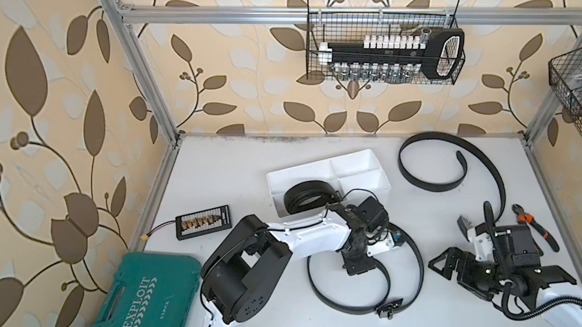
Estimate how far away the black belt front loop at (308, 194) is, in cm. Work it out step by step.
Physical size ≈ 13.8 cm
Edge pixels: (283, 203), (332, 186)
Apparent size = sqrt((332 - 283)^2 + (203 - 186)^2) = 52 px
Focal length ≈ 380 px
Depth = focal length * physical size / apparent size = 380 * 13.8 / 52 = 100.8 cm
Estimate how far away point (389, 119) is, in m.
1.22
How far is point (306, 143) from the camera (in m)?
1.22
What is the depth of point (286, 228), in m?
0.58
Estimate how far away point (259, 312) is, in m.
0.56
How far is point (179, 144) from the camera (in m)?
1.23
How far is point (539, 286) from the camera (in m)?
0.59
